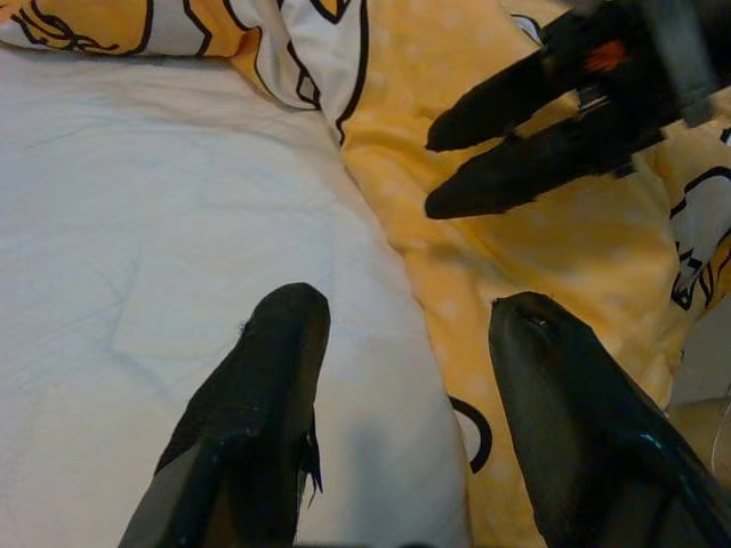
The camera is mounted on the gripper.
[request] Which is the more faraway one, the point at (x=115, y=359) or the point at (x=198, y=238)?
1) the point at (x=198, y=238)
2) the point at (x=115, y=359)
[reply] 1) the point at (x=198, y=238)
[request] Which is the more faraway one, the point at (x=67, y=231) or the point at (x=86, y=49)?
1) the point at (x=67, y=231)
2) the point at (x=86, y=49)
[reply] 2) the point at (x=86, y=49)
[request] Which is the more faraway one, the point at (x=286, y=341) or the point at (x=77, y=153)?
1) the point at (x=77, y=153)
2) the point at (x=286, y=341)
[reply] 1) the point at (x=77, y=153)
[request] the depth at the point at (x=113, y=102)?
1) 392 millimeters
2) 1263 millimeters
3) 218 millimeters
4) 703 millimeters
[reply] 1) 392 millimeters
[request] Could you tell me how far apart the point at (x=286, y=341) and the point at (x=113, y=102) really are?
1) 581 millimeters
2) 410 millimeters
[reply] 2) 410 millimeters
